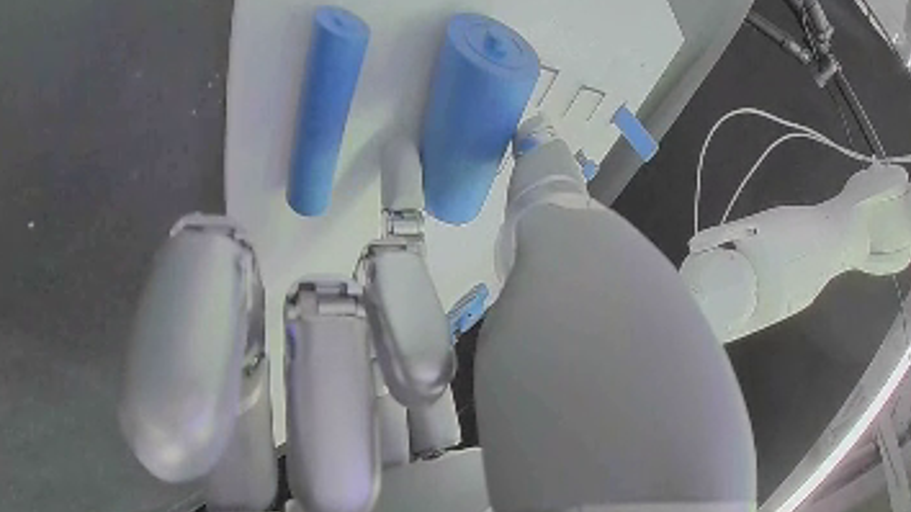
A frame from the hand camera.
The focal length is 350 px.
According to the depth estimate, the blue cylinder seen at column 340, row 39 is 0.070 meters from the camera.
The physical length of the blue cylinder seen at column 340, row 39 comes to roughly 0.048 meters.
